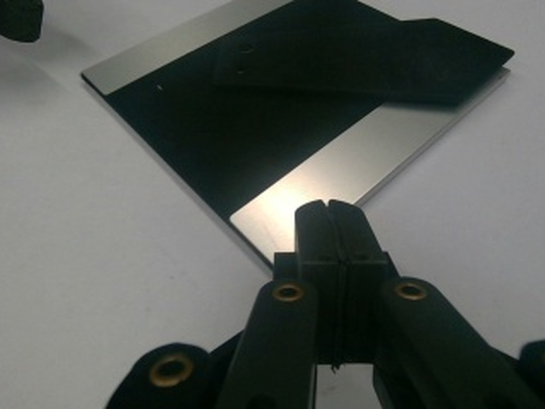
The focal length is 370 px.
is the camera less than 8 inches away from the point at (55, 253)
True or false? true
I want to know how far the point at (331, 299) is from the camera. Somewhere near 2.9 inches.
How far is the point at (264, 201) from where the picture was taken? It's roughly 5.9 inches from the lens.
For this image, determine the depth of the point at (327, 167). 6.2 inches, roughly.
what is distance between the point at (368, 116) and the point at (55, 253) It's about 5.7 inches.
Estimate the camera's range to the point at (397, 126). Depth: 6.7 inches.
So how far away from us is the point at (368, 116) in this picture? Roughly 6.9 inches.
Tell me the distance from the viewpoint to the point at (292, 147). Somewhere near 6.5 inches.
